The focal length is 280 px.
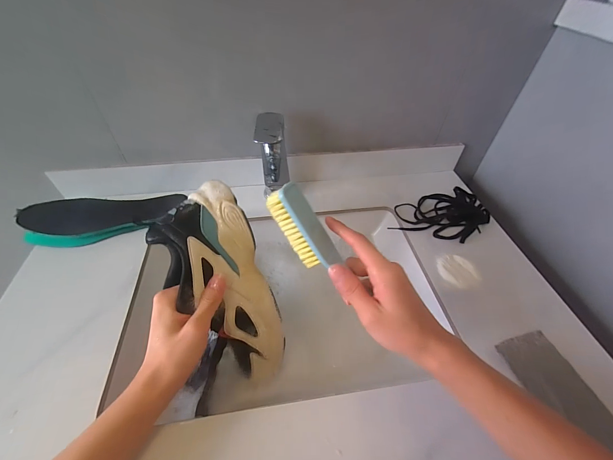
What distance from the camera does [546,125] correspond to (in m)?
0.498

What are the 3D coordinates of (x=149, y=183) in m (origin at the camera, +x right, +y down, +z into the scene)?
(-0.310, -0.091, 0.547)

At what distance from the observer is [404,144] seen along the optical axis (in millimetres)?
591

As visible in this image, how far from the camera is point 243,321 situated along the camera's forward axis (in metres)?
0.348

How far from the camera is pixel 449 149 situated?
576mm

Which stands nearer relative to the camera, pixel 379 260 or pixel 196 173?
pixel 379 260

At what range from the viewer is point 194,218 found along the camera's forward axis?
32.5cm

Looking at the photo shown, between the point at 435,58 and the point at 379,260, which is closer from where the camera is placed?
the point at 379,260

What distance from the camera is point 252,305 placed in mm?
350

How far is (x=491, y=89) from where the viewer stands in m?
0.557

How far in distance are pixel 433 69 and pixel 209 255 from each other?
1.884ft

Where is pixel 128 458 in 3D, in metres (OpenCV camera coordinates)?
(-0.170, 0.219, 0.265)

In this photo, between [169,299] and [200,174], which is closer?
[169,299]

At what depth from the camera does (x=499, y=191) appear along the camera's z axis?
60.7 centimetres

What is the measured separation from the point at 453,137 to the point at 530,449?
521mm

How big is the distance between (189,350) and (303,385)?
20.1cm

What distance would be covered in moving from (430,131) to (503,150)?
15.8cm

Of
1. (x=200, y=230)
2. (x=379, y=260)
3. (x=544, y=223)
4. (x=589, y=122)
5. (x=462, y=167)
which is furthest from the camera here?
(x=462, y=167)

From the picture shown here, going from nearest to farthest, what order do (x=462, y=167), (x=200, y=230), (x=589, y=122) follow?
(x=200, y=230) < (x=589, y=122) < (x=462, y=167)

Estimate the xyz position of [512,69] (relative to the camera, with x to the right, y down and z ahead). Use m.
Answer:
(0.384, -0.298, 0.517)

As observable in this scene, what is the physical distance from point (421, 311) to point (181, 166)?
0.487m

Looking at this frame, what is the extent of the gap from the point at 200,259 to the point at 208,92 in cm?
42.9

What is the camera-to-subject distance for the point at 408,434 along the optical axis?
1.018 feet
